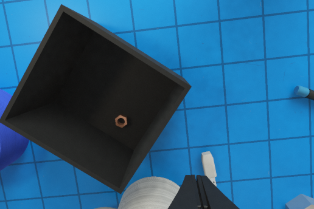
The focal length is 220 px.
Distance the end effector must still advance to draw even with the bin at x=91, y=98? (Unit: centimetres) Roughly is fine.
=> Close to 12 centimetres.
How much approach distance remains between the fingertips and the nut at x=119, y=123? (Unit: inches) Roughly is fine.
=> Roughly 5 inches.
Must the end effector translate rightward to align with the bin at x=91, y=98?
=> No.
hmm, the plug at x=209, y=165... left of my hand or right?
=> Pretty sure it's right.
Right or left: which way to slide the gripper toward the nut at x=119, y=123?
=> Hmm, left.
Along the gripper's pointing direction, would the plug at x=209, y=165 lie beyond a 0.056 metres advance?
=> Yes.
